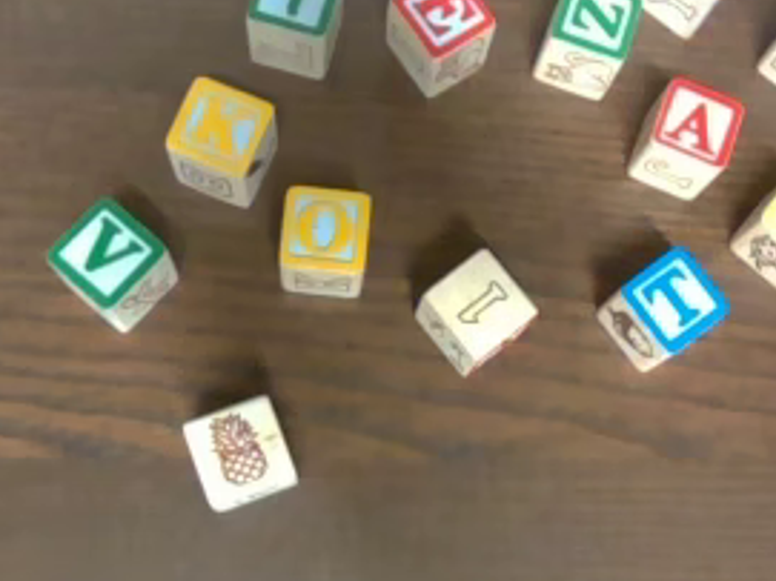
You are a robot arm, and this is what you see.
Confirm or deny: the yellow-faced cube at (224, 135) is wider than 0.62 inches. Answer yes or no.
Yes.

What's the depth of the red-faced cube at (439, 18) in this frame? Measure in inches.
13.5 inches.

